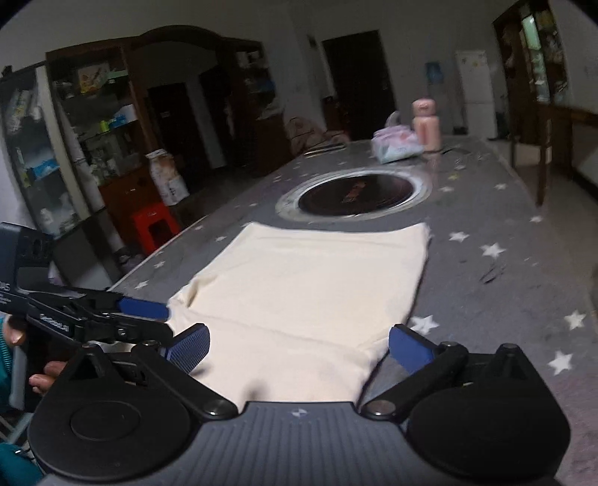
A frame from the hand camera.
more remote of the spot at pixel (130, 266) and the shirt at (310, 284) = The spot at pixel (130, 266)
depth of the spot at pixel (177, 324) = 26.7 cm
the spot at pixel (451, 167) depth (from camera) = 53.8 cm
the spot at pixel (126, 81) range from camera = 180.2 cm
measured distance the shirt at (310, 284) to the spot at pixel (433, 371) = 23.0 cm
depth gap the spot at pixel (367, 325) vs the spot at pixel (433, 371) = 15.5 cm
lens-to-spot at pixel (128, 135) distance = 203.6 cm
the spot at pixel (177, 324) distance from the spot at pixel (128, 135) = 258.7 cm
